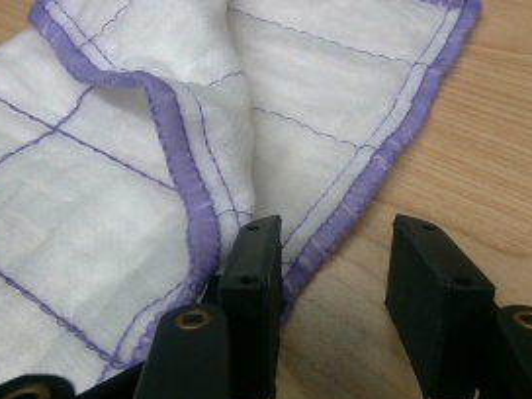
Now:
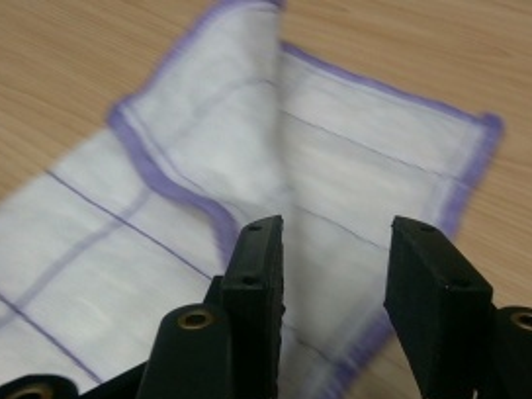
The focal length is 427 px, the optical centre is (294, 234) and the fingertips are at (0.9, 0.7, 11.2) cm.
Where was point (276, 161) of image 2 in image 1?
[226, 46]
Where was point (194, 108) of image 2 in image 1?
out of view
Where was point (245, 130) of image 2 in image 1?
[187, 10]
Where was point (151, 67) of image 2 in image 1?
out of view
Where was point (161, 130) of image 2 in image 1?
[91, 19]
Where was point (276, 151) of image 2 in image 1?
[226, 36]
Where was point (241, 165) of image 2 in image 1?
[184, 50]
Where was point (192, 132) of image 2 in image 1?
[126, 16]
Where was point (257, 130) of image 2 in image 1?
[201, 11]
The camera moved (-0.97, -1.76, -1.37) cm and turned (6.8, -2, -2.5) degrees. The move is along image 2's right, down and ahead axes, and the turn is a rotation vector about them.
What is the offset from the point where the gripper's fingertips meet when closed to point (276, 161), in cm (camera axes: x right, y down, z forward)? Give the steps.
Same point in image 1: (226, 46)
Lens distortion: small
With the camera's turn undone = (226, 46) rotated by (-6.8, 2, 2.5) degrees = (251, 102)
Disparity in y = 102 - 161 = -59 px
Pixels from centre = 102 - 234 = -132 px
Depth = (focal length · move down - pixels from centre · move ahead) / disparity = (427 · (-1.76) - (-132) · (-1.37)) / (-59) = (-751.52 - 180.84) / (-59) = -932.36 / (-59) = 15.8 cm
Right of the camera = (x - centre x) · depth / focal length = (276 - 294) · 15.8 / 427 = -0.7 cm
Down from the camera = (y - centre y) · depth / focal length = (161 - 234) · 15.8 / 427 = -2.7 cm
Offset = (right, down, depth) - fingertips = (-0.7, -2.7, 15.8) - (0.9, 0.7, 11.2) = (-1.6, -3.4, 4.6) cm
Between the fingers? no
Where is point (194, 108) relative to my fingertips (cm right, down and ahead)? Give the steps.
Same point in image 1: out of view, so can't triangulate
Depth by eye ≈ 16.9 cm
Right of the camera = (x - centre x) · depth / focal length = (194 - 294) · 16.9 / 427 = -4.0 cm
Down from the camera = (y - centre y) · depth / focal length = (108 - 234) · 16.9 / 427 = -5.0 cm
Offset = (right, down, depth) - fingertips = (-4.0, -5.0, 16.9) - (0.9, 0.7, 11.2) = (-4.9, -5.7, 5.7) cm
Between the fingers? no
